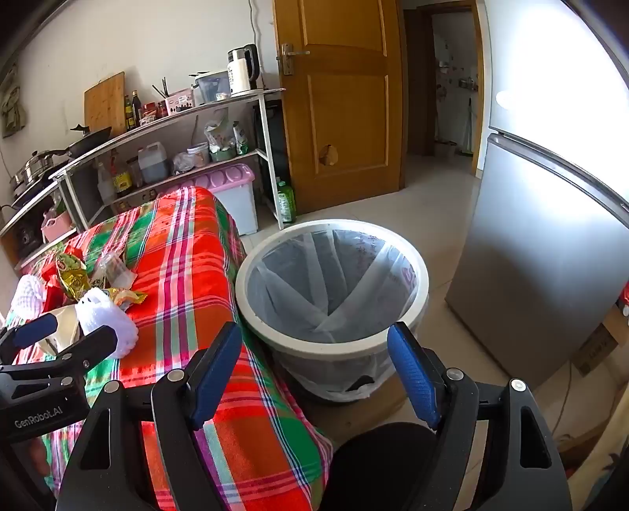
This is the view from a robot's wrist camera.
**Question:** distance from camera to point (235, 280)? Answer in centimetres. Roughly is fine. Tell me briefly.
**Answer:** Somewhere near 30cm.

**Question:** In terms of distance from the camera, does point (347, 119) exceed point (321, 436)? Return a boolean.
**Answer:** True

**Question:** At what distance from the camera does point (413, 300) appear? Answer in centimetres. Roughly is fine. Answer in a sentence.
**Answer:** I'd say 27cm.

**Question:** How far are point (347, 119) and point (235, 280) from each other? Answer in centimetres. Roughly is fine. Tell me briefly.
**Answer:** Roughly 121cm.

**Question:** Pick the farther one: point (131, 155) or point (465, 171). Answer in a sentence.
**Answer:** Point (465, 171) is the more distant one.

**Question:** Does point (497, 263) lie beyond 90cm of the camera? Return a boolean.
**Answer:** False

